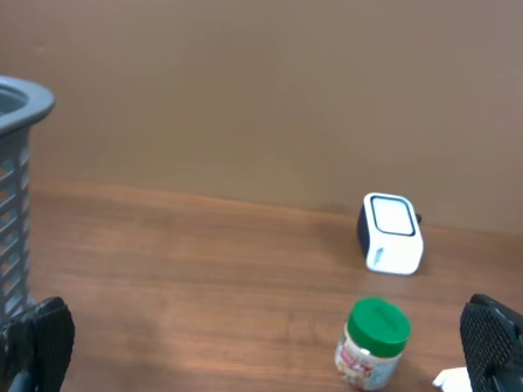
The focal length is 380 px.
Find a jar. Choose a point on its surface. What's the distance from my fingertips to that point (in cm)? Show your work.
Where the fingertips would meet: at (266, 316), depth ≈ 9.5 cm
Jar: at (376, 334), depth ≈ 39.9 cm
Ahead = object depth − fingertip depth = 39.9 − 9.5 = 30.4 cm
Right of the fingertips ≈ 11.4 cm
Down from the fingertips ≈ 12.7 cm
Distance = √(ahead² + right² + down²) = √(30.4² + 11.4² + 12.7²) = 34.9 cm
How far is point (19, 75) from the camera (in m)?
0.640
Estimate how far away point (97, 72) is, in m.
0.640
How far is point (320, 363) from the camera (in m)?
0.454
